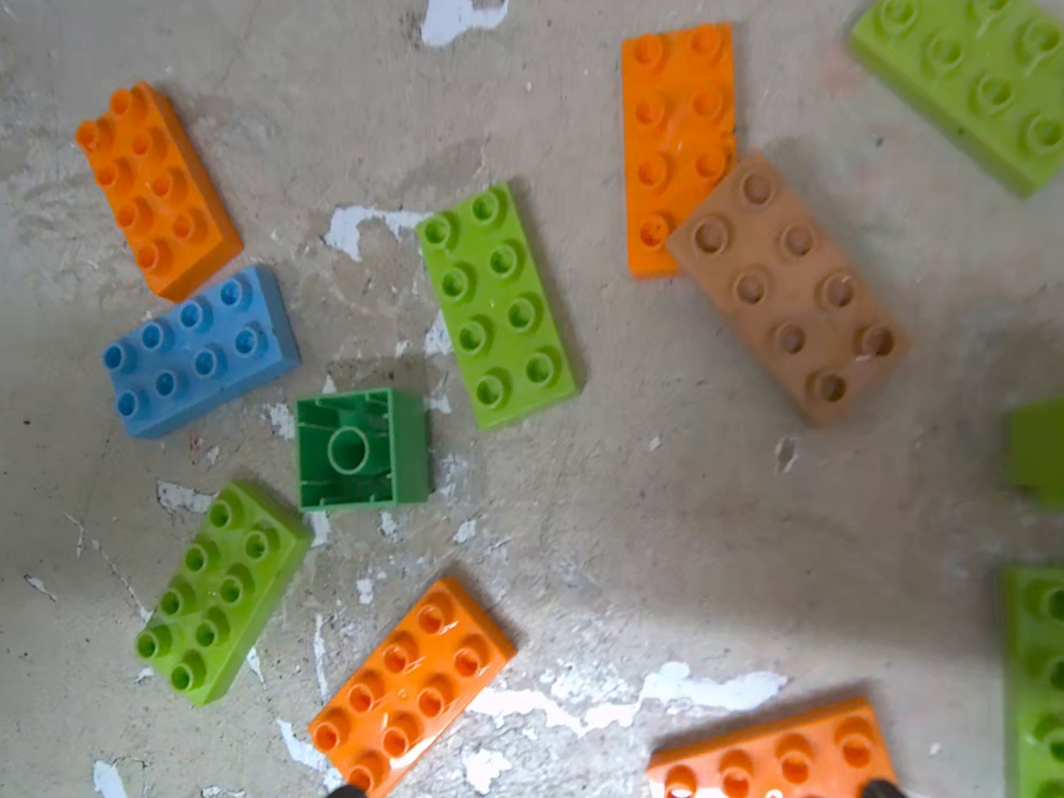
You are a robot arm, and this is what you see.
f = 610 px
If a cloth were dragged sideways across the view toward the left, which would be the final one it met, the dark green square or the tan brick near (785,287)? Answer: The dark green square.
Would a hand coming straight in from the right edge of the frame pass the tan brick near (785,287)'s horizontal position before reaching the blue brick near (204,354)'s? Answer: Yes.
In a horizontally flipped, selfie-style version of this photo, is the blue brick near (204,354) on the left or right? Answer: Right.
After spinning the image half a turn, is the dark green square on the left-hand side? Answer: No.
